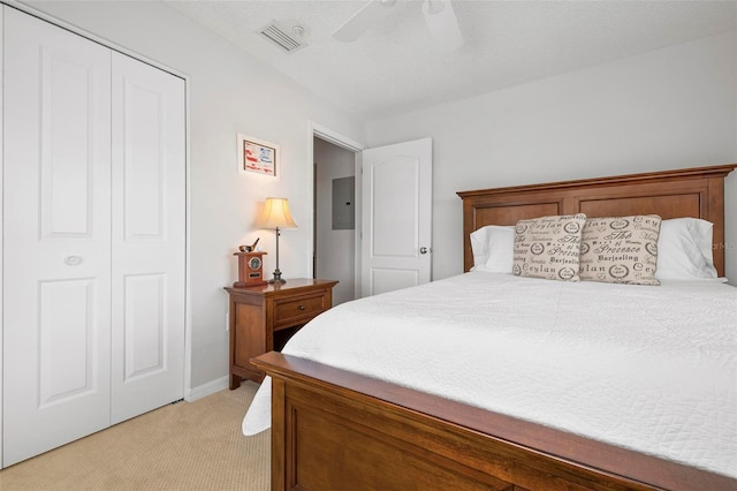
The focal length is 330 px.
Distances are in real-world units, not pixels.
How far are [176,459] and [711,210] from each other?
3.46 m

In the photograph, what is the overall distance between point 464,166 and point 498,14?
1.41 metres

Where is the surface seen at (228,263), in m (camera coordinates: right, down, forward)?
(-1.01, 0.13, 2.38)

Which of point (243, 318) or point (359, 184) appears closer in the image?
point (243, 318)

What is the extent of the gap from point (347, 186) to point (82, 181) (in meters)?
2.81

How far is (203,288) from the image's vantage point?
7.32 feet

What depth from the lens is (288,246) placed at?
9.50 ft

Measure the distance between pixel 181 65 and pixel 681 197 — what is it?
3463mm

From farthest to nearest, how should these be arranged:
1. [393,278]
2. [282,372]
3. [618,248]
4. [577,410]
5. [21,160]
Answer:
[393,278]
[618,248]
[21,160]
[282,372]
[577,410]

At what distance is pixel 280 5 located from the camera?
2.02 meters

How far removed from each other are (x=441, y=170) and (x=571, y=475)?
309 cm

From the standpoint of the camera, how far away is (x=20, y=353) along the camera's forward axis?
1.51 metres

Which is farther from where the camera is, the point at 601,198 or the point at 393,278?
the point at 393,278

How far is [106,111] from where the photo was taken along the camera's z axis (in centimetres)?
180

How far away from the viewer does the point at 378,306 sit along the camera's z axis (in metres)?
1.24

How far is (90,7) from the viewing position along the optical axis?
1725mm

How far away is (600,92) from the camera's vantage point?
8.82 ft

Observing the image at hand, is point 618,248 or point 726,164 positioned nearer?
point 618,248

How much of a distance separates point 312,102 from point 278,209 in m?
1.28

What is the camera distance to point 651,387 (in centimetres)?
70

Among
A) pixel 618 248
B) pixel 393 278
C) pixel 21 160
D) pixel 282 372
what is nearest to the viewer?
pixel 282 372

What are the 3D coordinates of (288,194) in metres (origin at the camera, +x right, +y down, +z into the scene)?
(-0.70, -0.45, 2.88)

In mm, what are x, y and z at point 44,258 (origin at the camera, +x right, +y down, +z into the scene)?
(-1553, 63, 1582)
